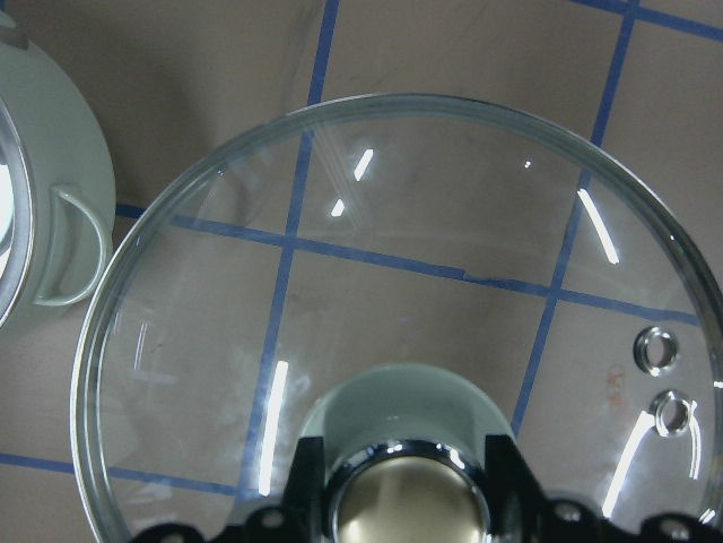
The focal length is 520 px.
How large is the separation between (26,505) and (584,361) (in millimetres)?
516

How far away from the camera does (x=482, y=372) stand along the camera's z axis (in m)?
0.473

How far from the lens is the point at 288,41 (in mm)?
404

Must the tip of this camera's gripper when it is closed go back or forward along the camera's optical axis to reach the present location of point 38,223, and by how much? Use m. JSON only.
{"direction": "forward", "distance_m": 0.133}

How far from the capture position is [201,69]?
1.324 feet

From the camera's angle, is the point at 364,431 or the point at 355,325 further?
the point at 355,325

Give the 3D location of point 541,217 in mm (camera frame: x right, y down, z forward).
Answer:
(137, -40, 412)

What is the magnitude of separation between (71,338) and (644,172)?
0.509 m

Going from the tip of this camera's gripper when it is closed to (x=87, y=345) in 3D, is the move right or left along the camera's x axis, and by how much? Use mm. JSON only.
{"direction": "left", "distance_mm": 113}

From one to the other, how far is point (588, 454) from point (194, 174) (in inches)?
15.25

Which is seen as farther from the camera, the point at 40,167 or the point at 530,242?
the point at 530,242

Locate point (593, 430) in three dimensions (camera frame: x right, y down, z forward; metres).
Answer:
(0.186, 0.134, 0.431)

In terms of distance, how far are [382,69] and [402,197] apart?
0.363 feet

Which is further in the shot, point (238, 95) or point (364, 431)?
point (238, 95)

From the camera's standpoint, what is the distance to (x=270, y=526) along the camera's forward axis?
0.107 m

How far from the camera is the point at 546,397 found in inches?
18.47

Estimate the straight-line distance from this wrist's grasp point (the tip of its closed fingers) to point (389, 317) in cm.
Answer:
29.1

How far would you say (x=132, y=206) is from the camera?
16.64 inches

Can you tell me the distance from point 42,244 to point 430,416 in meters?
0.259

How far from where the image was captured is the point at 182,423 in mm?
402

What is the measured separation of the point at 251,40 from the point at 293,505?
1.223 ft

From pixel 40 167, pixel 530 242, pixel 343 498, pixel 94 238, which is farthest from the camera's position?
pixel 530 242

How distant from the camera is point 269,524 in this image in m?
0.108

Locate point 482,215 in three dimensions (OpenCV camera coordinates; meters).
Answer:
(0.091, -0.042, 0.416)

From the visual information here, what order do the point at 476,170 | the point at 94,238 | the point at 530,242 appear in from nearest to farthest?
the point at 94,238
the point at 476,170
the point at 530,242

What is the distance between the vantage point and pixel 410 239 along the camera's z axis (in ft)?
1.422

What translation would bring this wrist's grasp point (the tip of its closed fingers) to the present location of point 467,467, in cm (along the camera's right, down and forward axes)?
(1.4, -0.9, -2.6)
